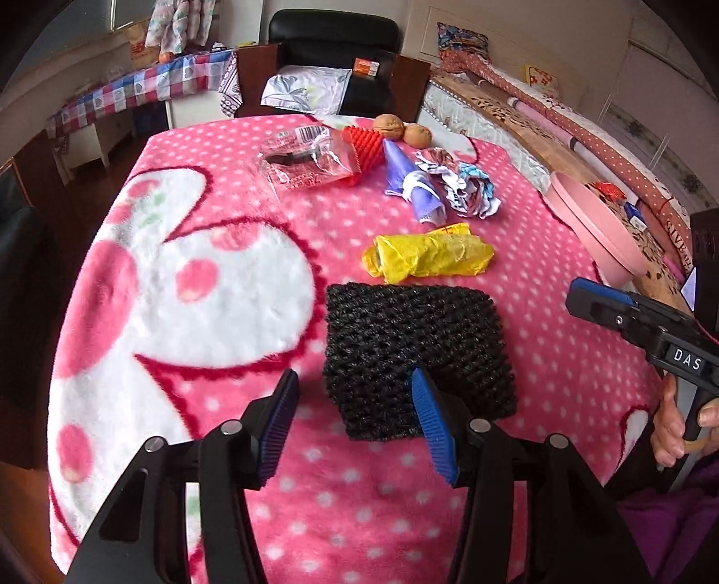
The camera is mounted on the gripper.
How far is the crumpled yellow plastic wrapper at [427, 254] from me, looking through this camera? Round it. Tell me briefly. -> Roughly 17 cm from the viewpoint.
Work out which of the surface at [157, 295] and the pink polka-dot fleece blanket at [562, 360] is closer to the camera. Tell me briefly. -> The surface at [157, 295], it seems.
Is the surface at [237, 201] or is the surface at [343, 310] the farther one from the camera? Tell me briefly. -> That's the surface at [237, 201].
Please report how much more distance separates the camera from the surface at [405, 191] than from the surface at [247, 258]. Round it. Tell me briefly. -> My estimate is 5 cm.
How far is the surface at [363, 367] from where the picture was taken? Round it. Tell me briefly. -> 12 cm from the camera.
From the crumpled yellow plastic wrapper at [427, 254], how far is the pink polka-dot fleece blanket at [562, 360]? Round it. Tell me briefly. -> Around 13 cm.
Distance of the surface at [403, 326] from the lens? Round it. Tell me briefly. -> The depth is 13 cm.
